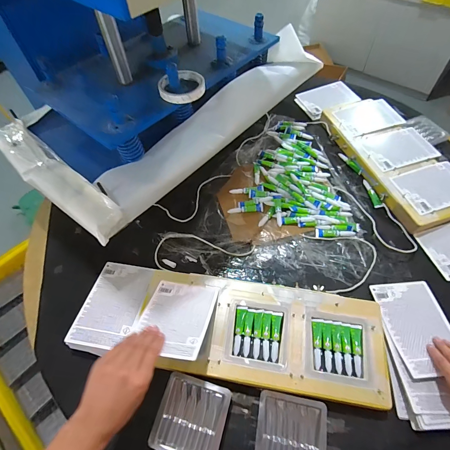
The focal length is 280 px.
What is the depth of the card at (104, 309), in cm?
54.1
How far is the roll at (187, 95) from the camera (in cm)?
55.5
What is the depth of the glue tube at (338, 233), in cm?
63.4
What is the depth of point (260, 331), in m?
0.493
